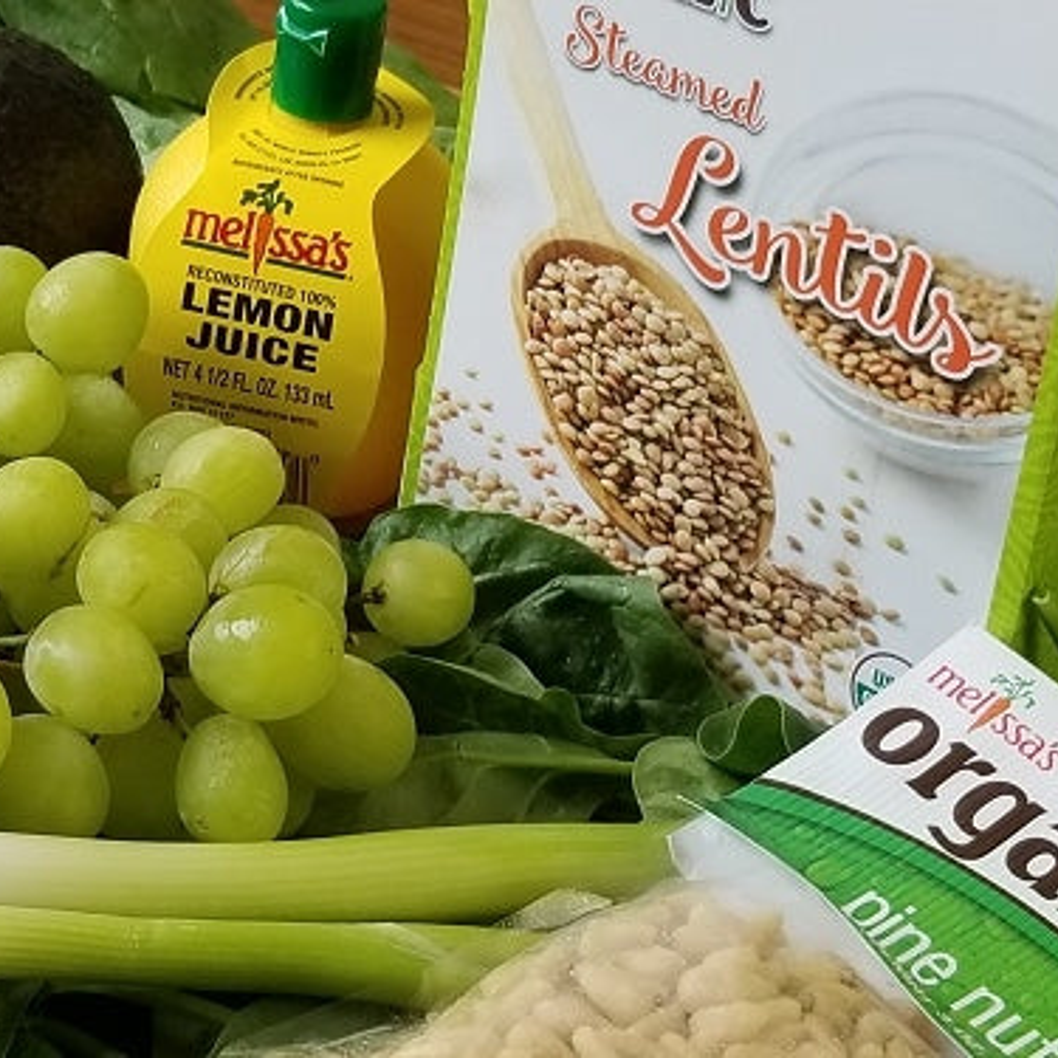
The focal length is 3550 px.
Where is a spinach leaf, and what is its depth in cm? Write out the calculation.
Location: (548, 639)
Edge pixels: (351, 548), (709, 715)
Span in the image = sqrt((709 - 351)^2 + (715 - 548)^2) = 395 px
Actual span ≈ 7.2 cm
Distance from the camera = focal length * actual span / span in the image = 3550 * 7.2 / 395 = 64.7 cm
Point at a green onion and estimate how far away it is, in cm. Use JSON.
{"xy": [213, 867], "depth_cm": 57.5}
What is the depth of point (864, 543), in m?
0.619
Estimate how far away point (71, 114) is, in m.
0.726
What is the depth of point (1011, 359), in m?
0.583
